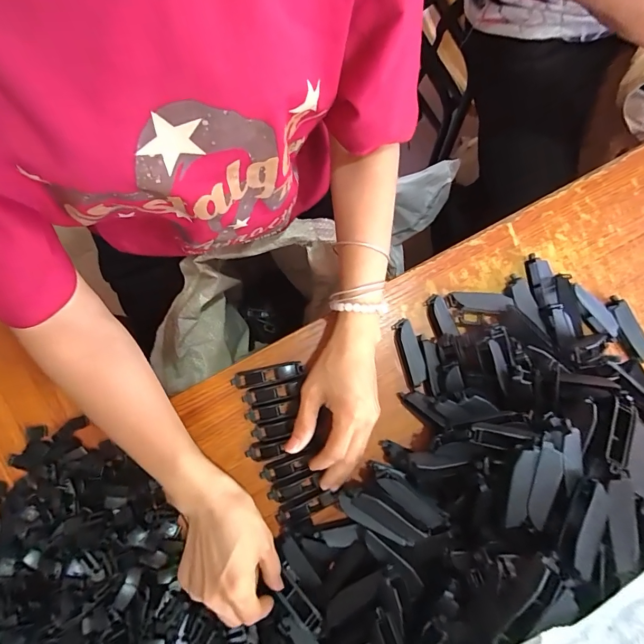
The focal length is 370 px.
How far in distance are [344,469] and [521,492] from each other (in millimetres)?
148

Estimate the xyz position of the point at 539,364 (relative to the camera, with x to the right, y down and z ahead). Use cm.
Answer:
(21.0, 4.1, 36.1)

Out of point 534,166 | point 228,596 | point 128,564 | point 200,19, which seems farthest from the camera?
point 534,166

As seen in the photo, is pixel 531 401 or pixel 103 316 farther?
pixel 531 401

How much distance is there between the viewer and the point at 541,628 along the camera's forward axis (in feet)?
0.849

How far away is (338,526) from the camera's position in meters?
0.368

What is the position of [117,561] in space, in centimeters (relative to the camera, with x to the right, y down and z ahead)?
(-19.7, 23.1, 36.1)

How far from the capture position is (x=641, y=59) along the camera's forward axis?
47.7 cm

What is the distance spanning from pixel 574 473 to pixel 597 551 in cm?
5.4

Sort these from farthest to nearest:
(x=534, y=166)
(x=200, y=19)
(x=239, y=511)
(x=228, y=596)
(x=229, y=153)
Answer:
1. (x=534, y=166)
2. (x=239, y=511)
3. (x=228, y=596)
4. (x=229, y=153)
5. (x=200, y=19)

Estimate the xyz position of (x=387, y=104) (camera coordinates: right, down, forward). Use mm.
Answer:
(50, -167, 288)

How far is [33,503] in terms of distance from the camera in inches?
14.83

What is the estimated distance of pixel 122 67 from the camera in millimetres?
180

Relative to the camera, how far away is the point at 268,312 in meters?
0.848

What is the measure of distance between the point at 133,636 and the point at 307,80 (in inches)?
18.80

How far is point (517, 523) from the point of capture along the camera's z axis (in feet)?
1.009

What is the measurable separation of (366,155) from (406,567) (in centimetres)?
37.1

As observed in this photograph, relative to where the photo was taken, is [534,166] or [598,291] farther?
[534,166]

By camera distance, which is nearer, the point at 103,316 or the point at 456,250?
the point at 103,316

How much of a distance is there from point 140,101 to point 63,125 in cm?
3.9

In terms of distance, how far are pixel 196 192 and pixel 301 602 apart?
37.3cm

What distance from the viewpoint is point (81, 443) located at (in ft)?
1.264

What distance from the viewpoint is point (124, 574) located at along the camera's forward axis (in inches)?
14.18
